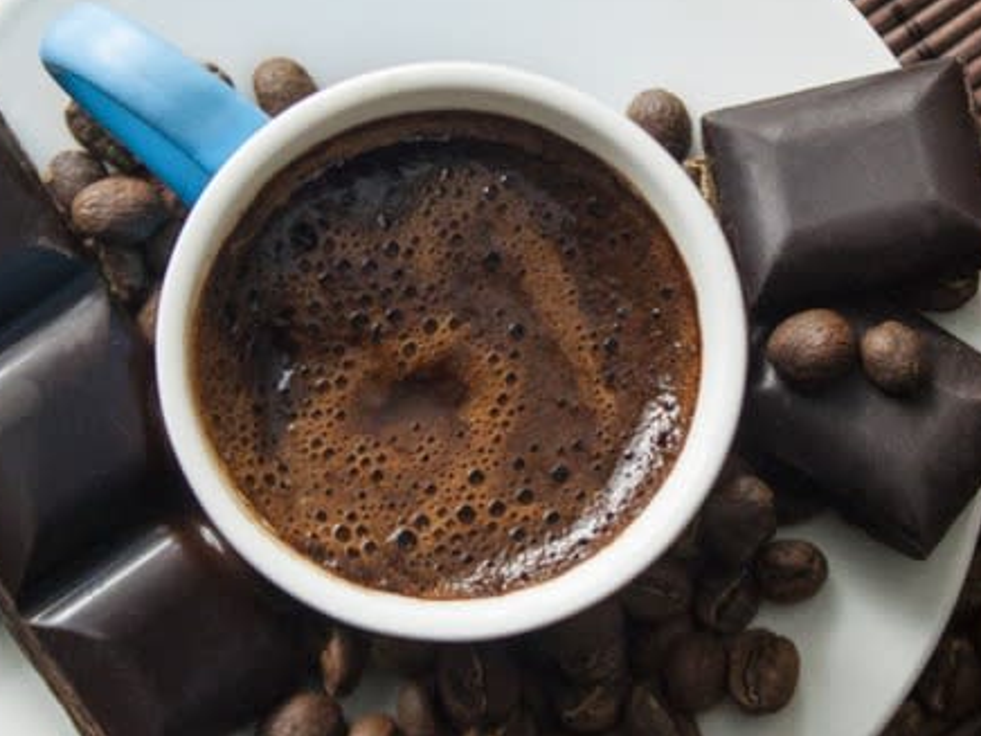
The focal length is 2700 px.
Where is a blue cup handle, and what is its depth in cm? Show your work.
Position in the image: (149, 95)
Edges: (52, 23), (228, 156)
Apparent size = sqrt((228 - 52)^2 + (156 - 23)^2) = 221 px
Actual size: about 2.5 cm
Depth = focal length * actual size / apparent size = 2700 * 2.5 / 221 = 30.5 cm
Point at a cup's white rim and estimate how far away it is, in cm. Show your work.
Position in the image: (565, 124)
Edges: (273, 120), (646, 566)
Apparent size = sqrt((646 - 273)^2 + (566 - 120)^2) = 581 px
Actual size: about 6.8 cm
Depth = focal length * actual size / apparent size = 2700 * 6.8 / 581 = 31.6 cm
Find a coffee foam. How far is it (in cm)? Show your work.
Position in the image: (446, 354)
Edges: (199, 377), (694, 331)
Apparent size = sqrt((694 - 199)^2 + (377 - 331)^2) = 497 px
Actual size: about 6.0 cm
Depth = focal length * actual size / apparent size = 2700 * 6.0 / 497 = 32.6 cm
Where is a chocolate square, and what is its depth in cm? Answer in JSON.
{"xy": [853, 187], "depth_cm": 33.5}
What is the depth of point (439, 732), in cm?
34.8
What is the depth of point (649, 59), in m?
0.34
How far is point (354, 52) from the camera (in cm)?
34.1
